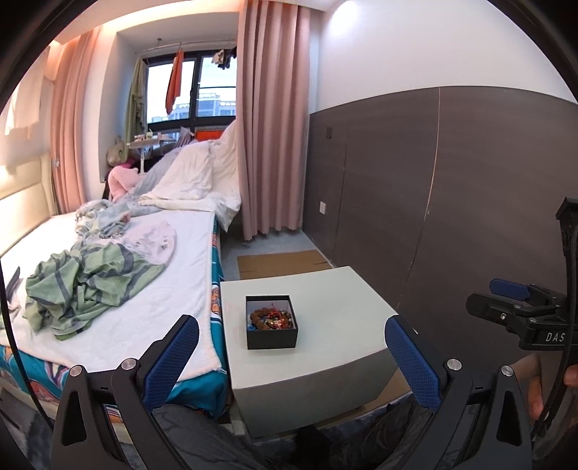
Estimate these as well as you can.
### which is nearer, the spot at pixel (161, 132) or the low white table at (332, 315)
The low white table at (332, 315)

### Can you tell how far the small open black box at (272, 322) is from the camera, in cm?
48.6 centimeters

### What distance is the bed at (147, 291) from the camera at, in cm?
55.6 centimeters

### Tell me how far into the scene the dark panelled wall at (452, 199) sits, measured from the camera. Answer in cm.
66.2 centimeters

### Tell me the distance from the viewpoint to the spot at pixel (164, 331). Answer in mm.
439 millimeters

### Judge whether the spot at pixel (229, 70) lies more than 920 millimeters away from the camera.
Yes

